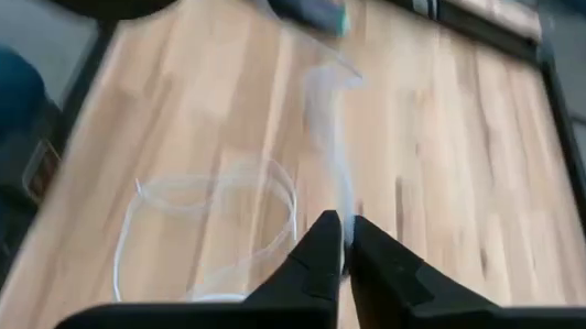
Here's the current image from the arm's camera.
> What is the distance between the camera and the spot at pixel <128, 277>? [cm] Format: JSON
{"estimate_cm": 31.7}
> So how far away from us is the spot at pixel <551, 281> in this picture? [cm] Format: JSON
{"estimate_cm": 48.3}
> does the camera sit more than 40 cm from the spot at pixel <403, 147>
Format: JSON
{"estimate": true}
